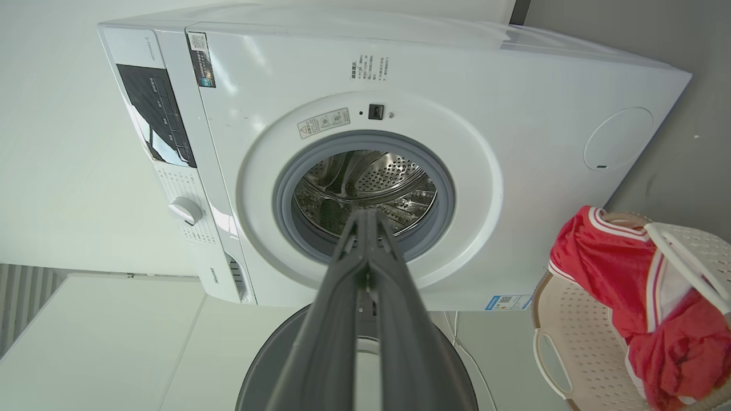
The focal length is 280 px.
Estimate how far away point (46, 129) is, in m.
1.05
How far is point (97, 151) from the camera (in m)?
1.14
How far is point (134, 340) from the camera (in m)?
1.27
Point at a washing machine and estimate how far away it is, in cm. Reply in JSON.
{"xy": [318, 112], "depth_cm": 41.4}
